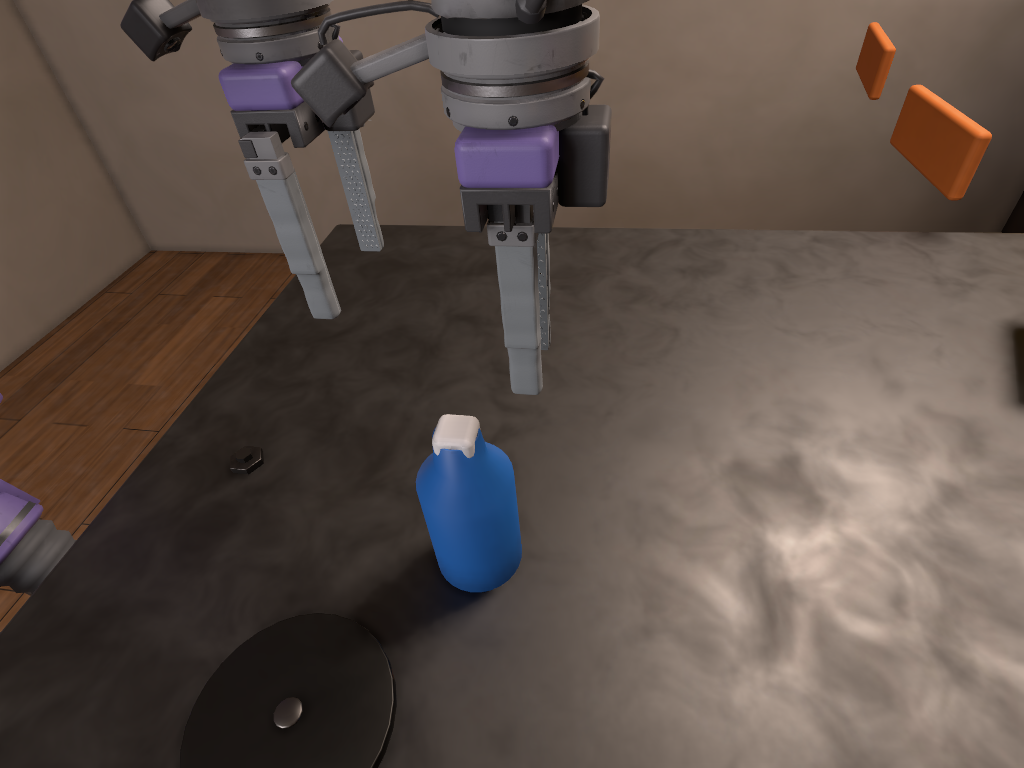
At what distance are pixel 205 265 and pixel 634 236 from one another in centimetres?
213.5

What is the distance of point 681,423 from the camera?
22.09 inches

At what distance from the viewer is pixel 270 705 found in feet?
1.260

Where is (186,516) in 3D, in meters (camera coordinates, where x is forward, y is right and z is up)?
(0.519, -0.298, -0.121)

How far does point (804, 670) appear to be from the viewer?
1.267 ft

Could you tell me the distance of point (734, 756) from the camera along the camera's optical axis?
35.2cm

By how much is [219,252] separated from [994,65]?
9.070ft

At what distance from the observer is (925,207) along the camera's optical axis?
6.095ft

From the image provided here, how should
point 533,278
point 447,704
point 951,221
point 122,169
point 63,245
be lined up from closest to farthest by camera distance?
point 533,278
point 447,704
point 951,221
point 63,245
point 122,169

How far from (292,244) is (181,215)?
2.448m

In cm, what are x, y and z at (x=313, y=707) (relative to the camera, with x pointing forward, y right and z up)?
(38.1, -13.3, -21.7)

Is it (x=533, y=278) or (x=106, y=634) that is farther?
(x=106, y=634)

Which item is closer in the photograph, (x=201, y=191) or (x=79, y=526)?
(x=79, y=526)

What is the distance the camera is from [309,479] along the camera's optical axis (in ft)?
1.775

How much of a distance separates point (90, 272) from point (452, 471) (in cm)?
251.0

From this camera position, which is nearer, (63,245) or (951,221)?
(951,221)

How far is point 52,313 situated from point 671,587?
248.5cm

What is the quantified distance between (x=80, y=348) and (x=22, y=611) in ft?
6.292

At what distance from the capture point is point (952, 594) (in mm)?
417

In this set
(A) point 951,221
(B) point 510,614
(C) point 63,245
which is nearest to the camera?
(B) point 510,614

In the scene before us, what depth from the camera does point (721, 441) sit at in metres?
0.541

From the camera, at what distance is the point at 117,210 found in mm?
2331

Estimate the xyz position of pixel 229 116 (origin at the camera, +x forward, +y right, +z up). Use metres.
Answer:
(2.037, -1.014, 0.960)
